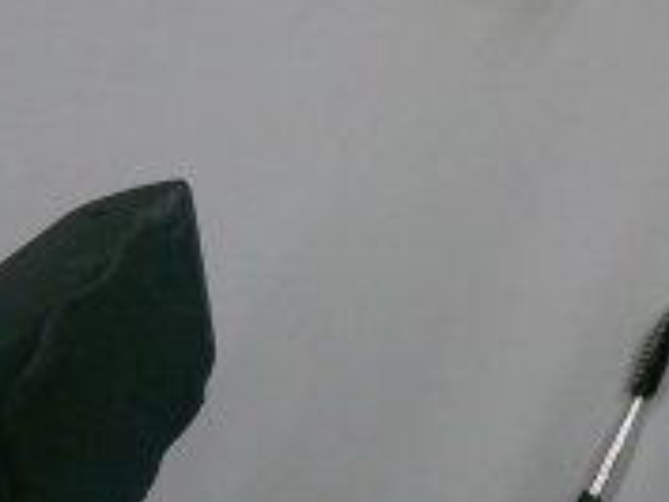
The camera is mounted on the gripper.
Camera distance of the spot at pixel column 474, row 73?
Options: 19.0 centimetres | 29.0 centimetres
29.0 centimetres
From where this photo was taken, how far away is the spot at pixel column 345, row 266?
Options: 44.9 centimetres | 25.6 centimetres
25.6 centimetres
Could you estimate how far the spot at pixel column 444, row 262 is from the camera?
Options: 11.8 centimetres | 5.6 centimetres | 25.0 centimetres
25.0 centimetres
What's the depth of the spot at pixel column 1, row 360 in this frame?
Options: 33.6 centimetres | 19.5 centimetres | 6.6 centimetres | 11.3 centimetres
6.6 centimetres
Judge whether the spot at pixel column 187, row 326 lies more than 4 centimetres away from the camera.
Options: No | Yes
Yes
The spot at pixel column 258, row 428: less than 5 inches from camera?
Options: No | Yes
No
